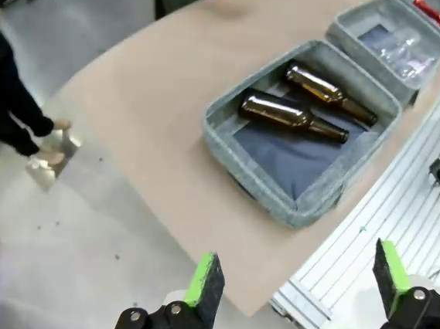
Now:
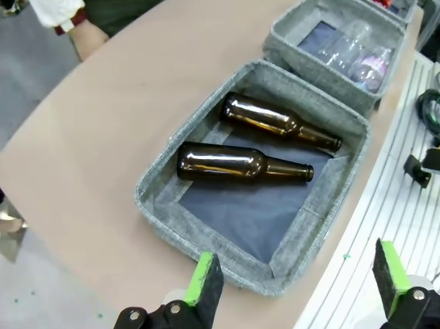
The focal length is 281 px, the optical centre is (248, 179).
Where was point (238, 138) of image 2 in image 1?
[292, 98]
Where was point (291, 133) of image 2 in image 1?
[336, 103]
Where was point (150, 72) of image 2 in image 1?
[227, 34]
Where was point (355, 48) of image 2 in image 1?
[403, 51]
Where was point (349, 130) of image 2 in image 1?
[384, 110]
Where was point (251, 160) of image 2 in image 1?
[299, 113]
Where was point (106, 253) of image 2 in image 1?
[160, 164]
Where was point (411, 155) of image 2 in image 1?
[438, 159]
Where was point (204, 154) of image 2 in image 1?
[263, 100]
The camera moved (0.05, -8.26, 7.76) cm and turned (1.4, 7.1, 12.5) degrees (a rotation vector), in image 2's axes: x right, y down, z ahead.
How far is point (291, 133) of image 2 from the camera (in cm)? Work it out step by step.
Same point in image 1: (336, 103)
Lens distortion: too large to triangulate
Estimated depth ≈ 41.5 cm
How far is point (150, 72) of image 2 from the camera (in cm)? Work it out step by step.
Same point in image 1: (227, 34)
Lens distortion: too large to triangulate
Estimated depth ≈ 48.5 cm
